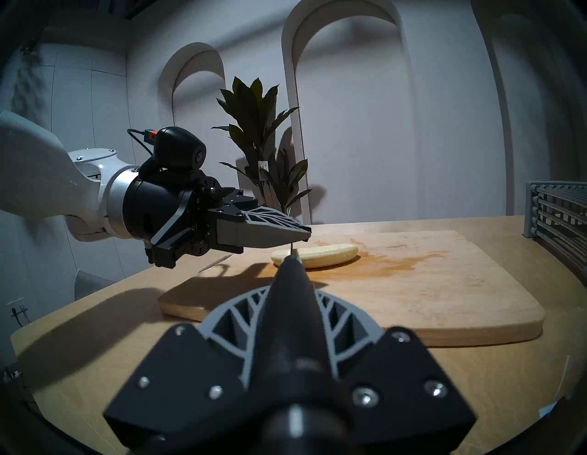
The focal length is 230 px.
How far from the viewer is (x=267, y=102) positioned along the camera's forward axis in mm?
1287

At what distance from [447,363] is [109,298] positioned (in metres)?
0.399

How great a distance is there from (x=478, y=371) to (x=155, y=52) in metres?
2.825

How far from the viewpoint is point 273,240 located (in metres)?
0.200

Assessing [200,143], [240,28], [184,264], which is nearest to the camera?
[200,143]

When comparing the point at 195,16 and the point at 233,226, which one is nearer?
the point at 233,226

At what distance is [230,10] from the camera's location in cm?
145.3

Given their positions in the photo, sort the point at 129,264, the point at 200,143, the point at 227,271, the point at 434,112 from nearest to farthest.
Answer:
the point at 200,143 → the point at 227,271 → the point at 434,112 → the point at 129,264

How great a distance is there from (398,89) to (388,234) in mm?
1464

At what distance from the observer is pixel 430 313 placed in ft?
0.495

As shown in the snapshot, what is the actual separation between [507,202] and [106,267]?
126.33 inches

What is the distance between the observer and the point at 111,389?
5.03 inches

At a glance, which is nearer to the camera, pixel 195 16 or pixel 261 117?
pixel 261 117

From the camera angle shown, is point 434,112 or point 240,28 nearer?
point 434,112

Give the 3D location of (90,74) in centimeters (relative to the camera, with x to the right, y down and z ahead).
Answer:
(-188.4, -144.1, 158.4)

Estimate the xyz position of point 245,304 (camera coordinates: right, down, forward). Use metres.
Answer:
(-0.020, 0.033, 0.095)

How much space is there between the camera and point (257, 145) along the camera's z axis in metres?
1.425

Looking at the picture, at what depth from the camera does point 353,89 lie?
146.0cm

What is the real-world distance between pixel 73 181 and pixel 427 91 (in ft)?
5.206

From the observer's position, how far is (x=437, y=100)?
114.3 cm

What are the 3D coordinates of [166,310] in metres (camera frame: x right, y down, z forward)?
(-0.133, 0.089, 0.226)

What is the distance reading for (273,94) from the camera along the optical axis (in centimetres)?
126.1

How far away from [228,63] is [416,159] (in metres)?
1.542
